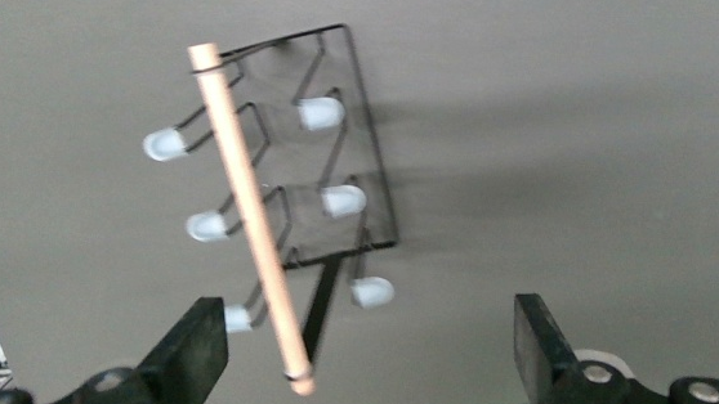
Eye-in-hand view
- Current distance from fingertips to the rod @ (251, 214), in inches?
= 5.0
